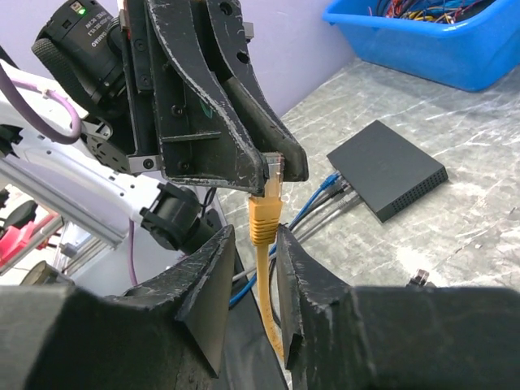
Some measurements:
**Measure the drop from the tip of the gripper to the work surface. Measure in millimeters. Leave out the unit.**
250

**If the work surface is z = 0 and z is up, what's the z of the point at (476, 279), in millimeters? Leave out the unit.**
0

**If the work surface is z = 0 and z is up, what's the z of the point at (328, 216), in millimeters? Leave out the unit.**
0

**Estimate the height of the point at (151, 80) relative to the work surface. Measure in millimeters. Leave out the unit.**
316

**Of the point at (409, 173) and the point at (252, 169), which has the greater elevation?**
point at (252, 169)

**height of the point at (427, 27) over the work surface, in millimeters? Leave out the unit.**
128

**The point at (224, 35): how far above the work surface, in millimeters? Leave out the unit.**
311

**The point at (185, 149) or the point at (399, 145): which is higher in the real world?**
point at (185, 149)

